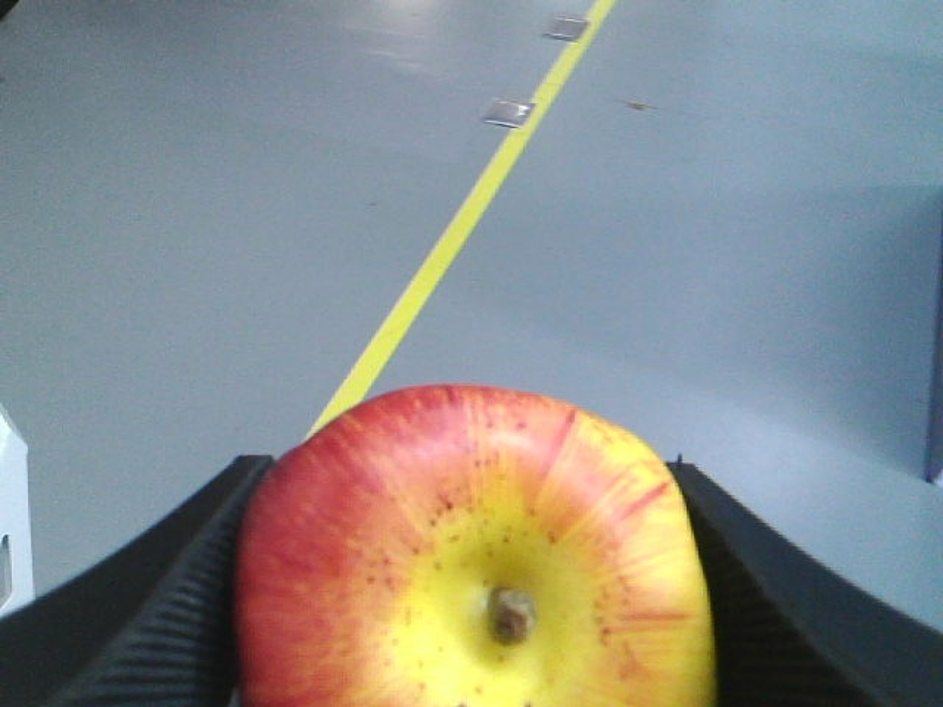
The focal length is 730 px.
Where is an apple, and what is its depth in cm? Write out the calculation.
Location: (469, 545)
Edges: (239, 545), (694, 545)
Span in pixels = 694 - 239 = 455 px
True span ≈ 6.2 cm
Depth = focal length × true span / span in pixels = 730 × 6.2 / 455 = 9.9 cm
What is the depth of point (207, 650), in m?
0.090
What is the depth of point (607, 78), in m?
2.023
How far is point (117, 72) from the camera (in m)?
2.267
